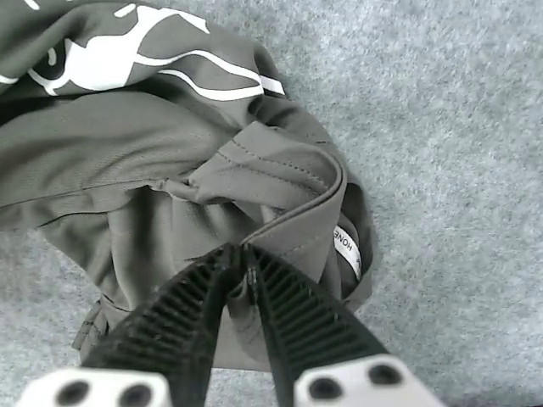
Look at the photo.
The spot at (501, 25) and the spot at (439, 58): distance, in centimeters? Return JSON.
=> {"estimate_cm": 2.7}
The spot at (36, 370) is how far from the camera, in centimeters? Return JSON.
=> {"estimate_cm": 25.5}
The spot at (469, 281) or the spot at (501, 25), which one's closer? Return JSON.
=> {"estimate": "spot at (501, 25)"}
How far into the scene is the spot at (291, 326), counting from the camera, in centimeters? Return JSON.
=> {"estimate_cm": 9.6}
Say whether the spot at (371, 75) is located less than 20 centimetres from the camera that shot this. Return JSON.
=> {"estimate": true}
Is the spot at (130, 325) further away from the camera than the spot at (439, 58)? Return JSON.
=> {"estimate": false}
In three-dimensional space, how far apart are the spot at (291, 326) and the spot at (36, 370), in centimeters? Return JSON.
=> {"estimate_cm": 23.9}
